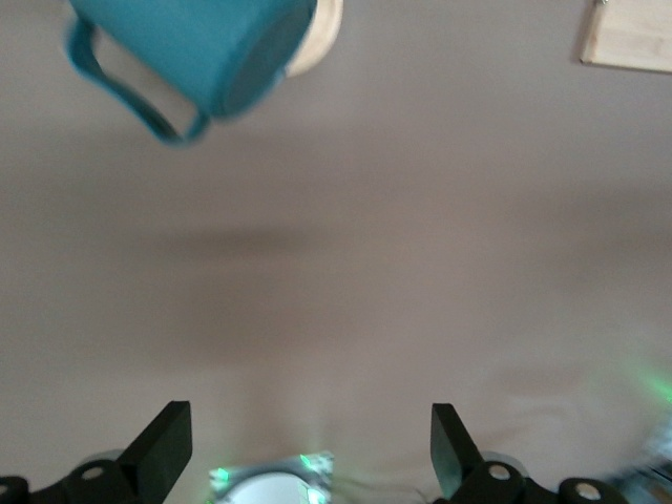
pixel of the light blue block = light blue block not visible
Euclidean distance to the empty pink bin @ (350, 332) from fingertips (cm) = no empty pink bin in this image
